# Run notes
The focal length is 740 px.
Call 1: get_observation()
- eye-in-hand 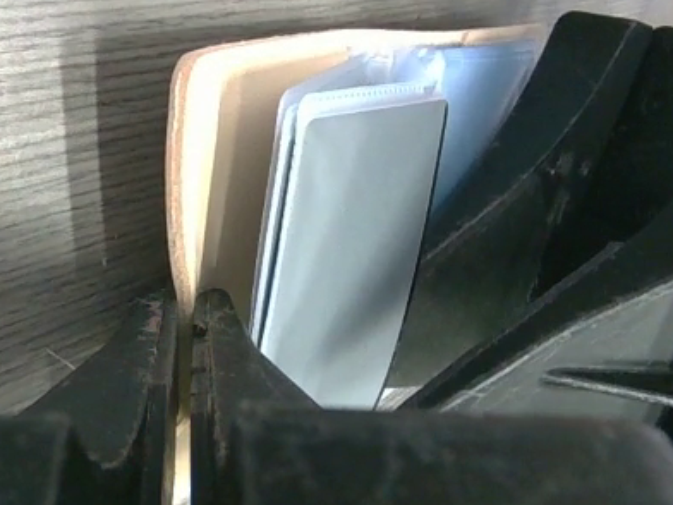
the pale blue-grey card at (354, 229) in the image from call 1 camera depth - 153 mm
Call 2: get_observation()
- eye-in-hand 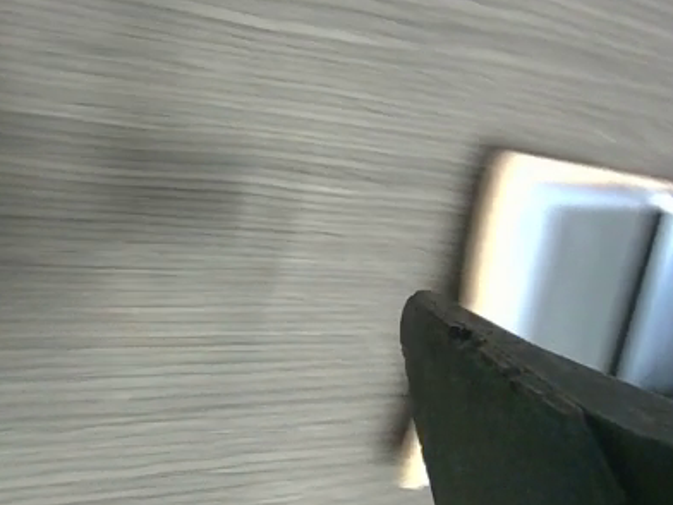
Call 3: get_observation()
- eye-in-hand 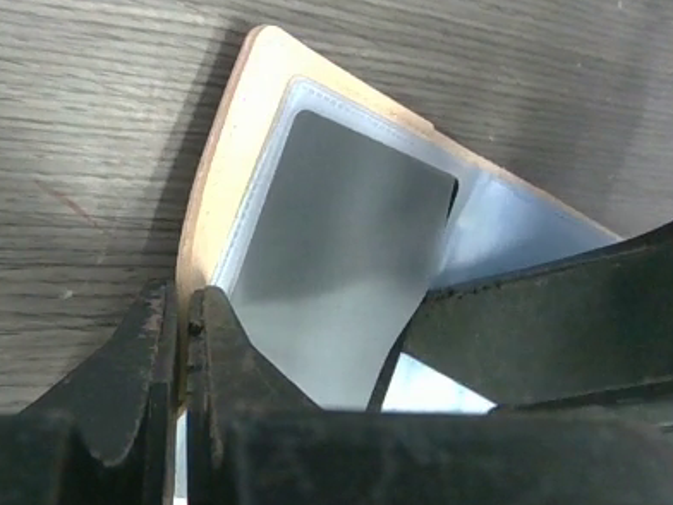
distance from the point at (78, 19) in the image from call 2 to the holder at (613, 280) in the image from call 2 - 192 mm
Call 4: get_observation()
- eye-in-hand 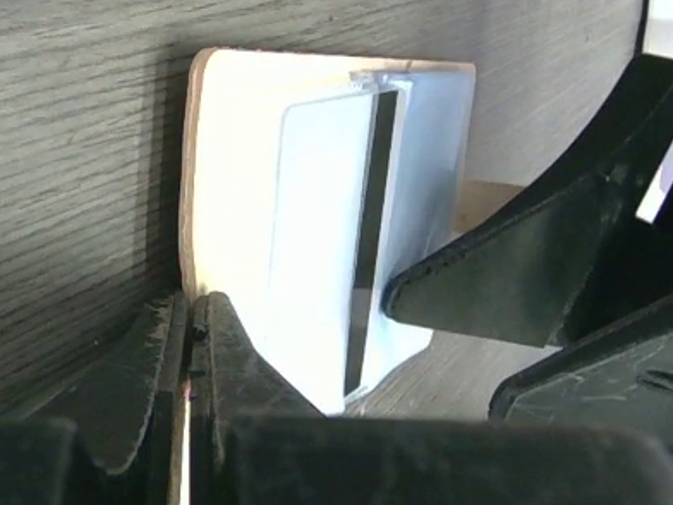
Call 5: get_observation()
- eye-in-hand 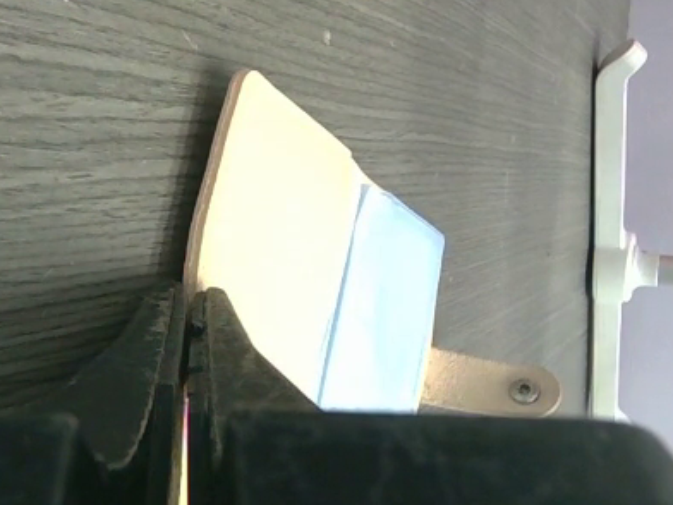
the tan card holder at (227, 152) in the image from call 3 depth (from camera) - 148 mm
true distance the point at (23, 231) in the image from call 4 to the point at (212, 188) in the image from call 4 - 37 mm
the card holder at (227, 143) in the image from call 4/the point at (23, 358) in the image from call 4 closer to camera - the point at (23, 358) in the image from call 4
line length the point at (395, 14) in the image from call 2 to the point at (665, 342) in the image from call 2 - 171 mm
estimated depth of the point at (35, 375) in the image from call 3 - 140 mm
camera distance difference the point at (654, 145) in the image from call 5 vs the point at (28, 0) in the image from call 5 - 631 mm
